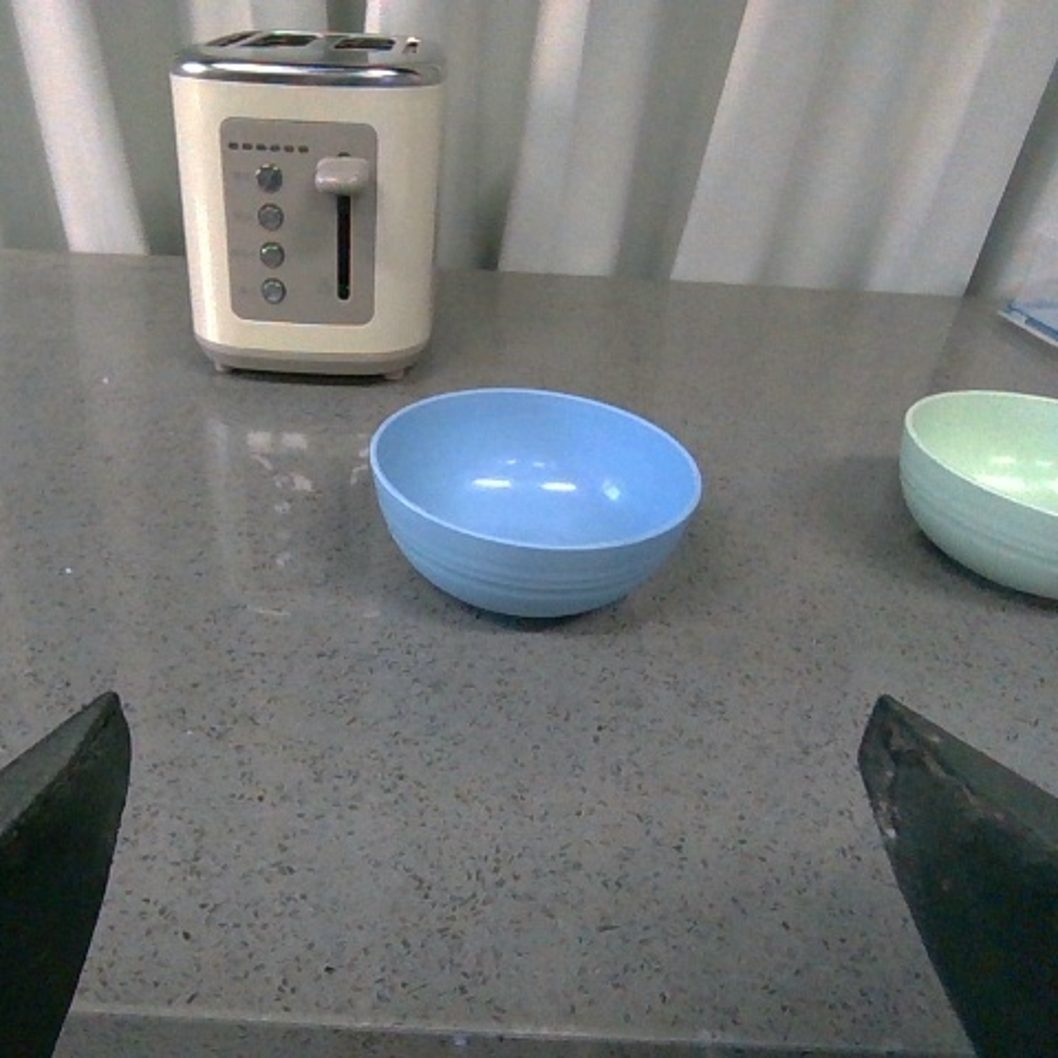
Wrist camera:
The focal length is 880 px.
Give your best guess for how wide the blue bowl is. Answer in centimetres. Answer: 13.0 centimetres
